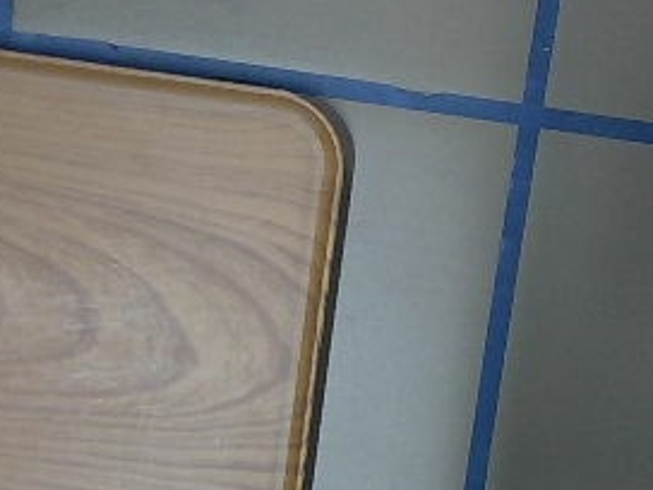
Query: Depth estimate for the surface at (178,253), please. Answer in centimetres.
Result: It's 52.4 cm away.
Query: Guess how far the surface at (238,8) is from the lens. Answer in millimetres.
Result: It's roughly 510 mm from the lens.
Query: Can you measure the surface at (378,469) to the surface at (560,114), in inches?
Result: Around 7.4 in.
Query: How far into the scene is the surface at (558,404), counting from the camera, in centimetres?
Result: The camera is 51.5 cm from the surface at (558,404).
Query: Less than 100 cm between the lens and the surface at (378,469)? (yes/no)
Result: Yes
